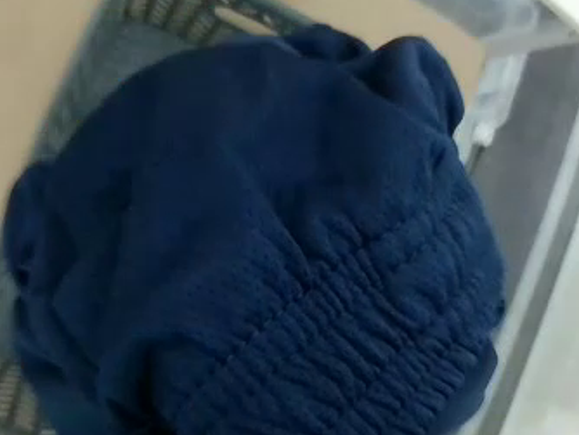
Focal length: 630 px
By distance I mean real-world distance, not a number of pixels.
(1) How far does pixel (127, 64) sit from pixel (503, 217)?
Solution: 1418 mm or so.
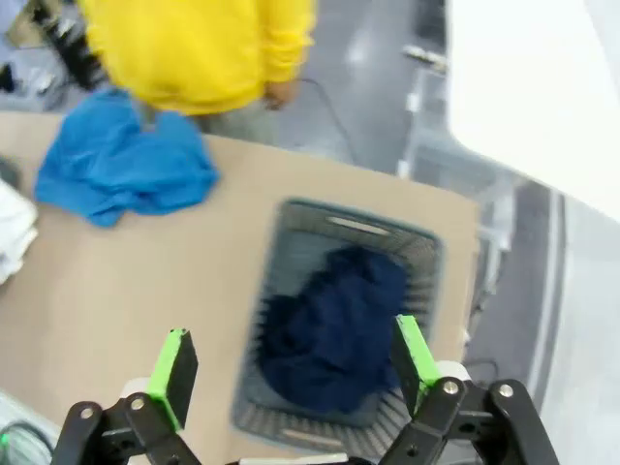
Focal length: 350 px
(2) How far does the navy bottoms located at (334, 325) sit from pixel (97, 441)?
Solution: 348 mm or so.
